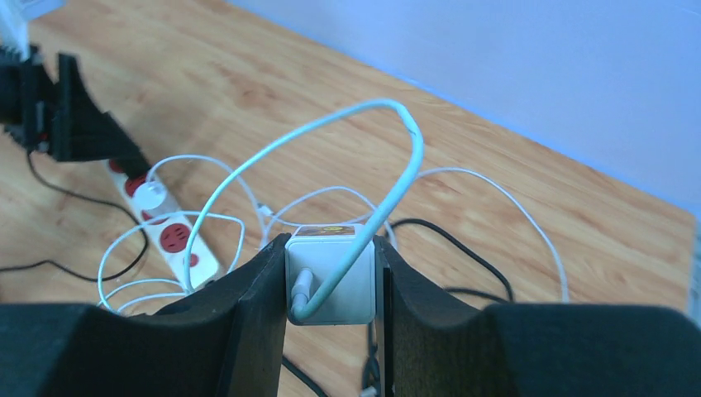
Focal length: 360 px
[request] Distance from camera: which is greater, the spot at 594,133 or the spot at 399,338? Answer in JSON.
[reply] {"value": "spot at 594,133"}
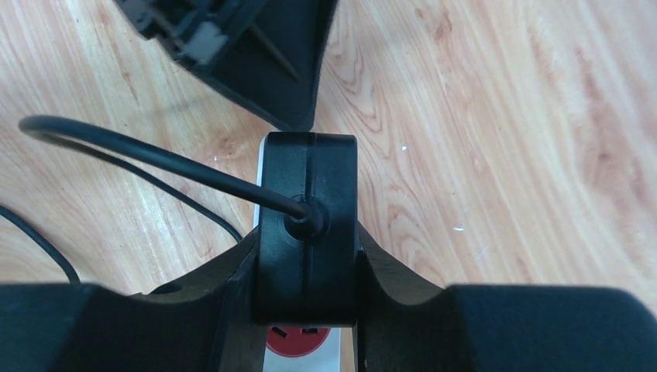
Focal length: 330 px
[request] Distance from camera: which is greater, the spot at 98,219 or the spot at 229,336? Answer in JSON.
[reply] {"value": "spot at 98,219"}
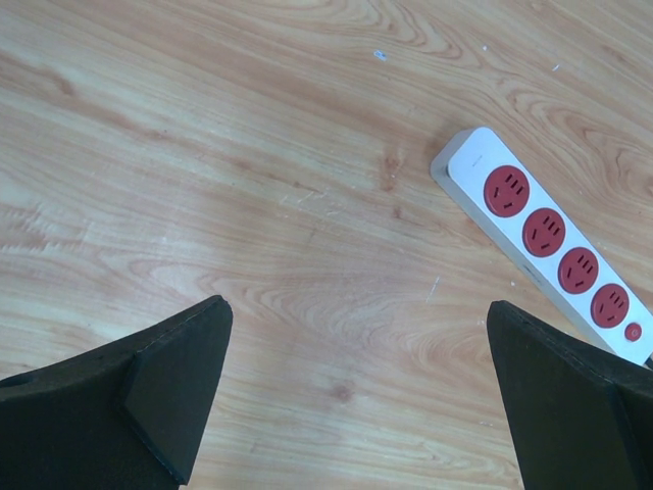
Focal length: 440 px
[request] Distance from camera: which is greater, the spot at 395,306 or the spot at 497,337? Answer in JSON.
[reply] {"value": "spot at 395,306"}
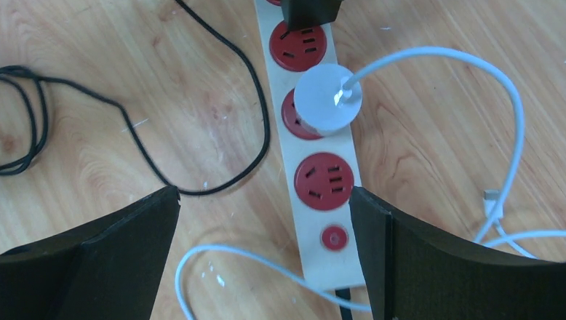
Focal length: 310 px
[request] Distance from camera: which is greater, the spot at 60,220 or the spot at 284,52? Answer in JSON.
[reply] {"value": "spot at 60,220"}
